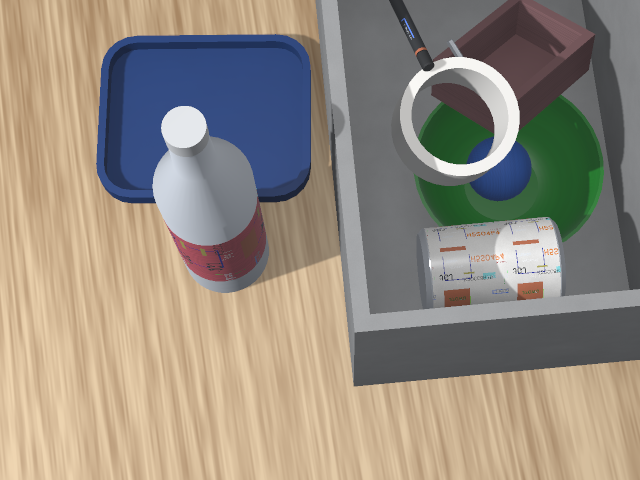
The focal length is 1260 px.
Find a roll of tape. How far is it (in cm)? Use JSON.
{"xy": [486, 90], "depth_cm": 100.1}
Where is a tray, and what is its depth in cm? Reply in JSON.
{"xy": [519, 57], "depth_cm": 110.8}
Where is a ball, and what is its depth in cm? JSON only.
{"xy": [502, 175], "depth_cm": 107.1}
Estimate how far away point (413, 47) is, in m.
0.97
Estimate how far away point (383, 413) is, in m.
1.08
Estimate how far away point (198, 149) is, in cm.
83.7
